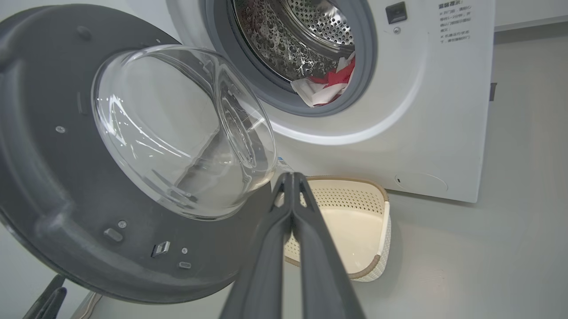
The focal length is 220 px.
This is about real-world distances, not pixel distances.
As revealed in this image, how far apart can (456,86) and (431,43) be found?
0.07 meters

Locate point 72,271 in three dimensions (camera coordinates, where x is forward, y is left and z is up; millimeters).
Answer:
(158, 158, -72)

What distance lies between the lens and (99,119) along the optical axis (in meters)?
0.19

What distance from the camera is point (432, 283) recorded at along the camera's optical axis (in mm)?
454

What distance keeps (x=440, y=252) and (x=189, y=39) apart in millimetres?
695

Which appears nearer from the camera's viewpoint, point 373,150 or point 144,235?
point 144,235

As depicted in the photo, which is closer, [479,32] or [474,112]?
[479,32]

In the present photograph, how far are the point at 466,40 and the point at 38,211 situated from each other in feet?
1.39

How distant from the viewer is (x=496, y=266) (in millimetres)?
416

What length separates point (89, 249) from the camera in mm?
163

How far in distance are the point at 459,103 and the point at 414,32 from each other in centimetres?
12.0

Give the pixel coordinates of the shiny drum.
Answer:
(310,26)

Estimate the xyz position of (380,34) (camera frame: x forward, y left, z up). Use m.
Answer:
(0.287, -0.126, 0.186)

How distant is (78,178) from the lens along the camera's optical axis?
6.72 inches

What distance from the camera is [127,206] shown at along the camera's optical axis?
19.3 cm

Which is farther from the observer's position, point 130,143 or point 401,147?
point 401,147

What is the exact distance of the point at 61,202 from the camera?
158 mm

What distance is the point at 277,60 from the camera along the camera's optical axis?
0.53 m
